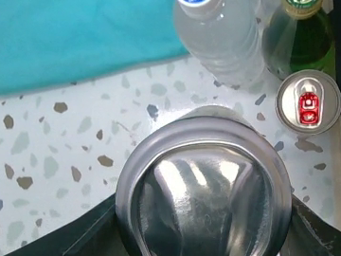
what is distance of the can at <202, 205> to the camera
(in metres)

0.108 m.

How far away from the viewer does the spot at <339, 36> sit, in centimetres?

28.0 cm.

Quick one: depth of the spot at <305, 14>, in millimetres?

240 mm.

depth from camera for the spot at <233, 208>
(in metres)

0.107 m.

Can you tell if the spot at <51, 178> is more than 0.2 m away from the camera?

Yes.

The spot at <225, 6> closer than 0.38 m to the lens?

Yes.

